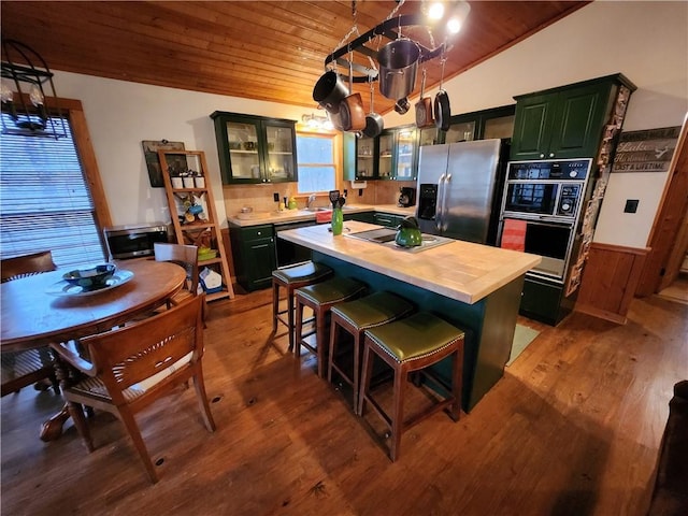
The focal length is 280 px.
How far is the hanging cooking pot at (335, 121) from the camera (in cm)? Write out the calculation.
Endpoints: (336, 112), (340, 131)
Real span ≈ 12.0 cm
Apparent span = √((340 − 336)² + (131 − 112)²) = 19 px
Depth = focal length × real span ÷ apparent span = 280 × 12.0 ÷ 19 = 176.8 cm
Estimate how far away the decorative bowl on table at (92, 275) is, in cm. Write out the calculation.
Endpoints: (63, 280), (116, 269)
Real span ≈ 30.9 cm
Apparent span = √((116 − 63)² + (280 − 269)²) = 54 px
Depth = focal length × real span ÷ apparent span = 280 × 30.9 ÷ 54 = 160.2 cm
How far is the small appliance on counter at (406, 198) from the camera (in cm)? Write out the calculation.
Endpoints: (407, 186), (407, 207)
Real span ≈ 31.8 cm
Apparent span = 207 − 186 = 21 px
Depth = focal length × real span ÷ apparent span = 280 × 31.8 ÷ 21 = 424.0 cm
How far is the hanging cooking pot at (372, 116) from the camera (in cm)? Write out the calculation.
Endpoints: (373, 84), (364, 137)
Real span ≈ 37.3 cm
Apparent span = √((373 − 364)² + (137 − 84)²) = 54 px
Depth = focal length × real span ÷ apparent span = 280 × 37.3 ÷ 54 = 193.4 cm
